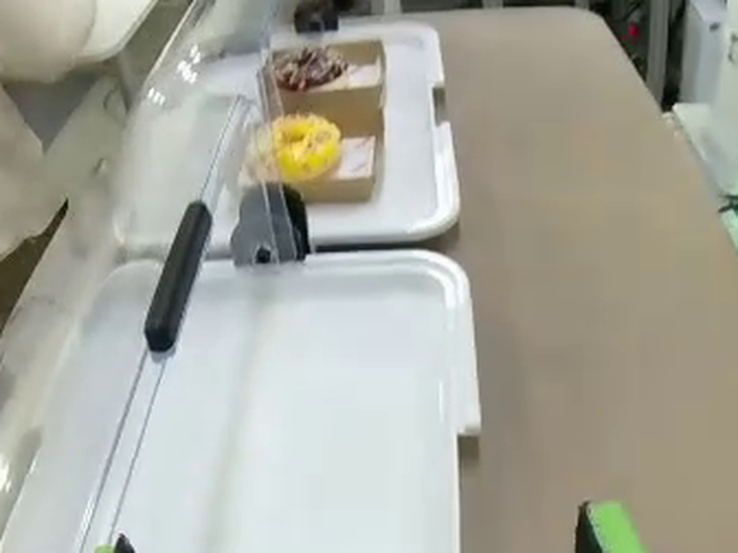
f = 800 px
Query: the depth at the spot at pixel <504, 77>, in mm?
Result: ~914 mm.
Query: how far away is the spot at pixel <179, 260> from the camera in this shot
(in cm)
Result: ~34.4 cm.
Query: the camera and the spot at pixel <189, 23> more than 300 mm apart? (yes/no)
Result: Yes.
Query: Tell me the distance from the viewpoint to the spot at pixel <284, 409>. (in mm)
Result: ~532 mm.
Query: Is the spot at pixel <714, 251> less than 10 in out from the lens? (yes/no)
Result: No.
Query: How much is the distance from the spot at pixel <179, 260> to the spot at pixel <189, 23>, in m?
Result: ~0.387 m.
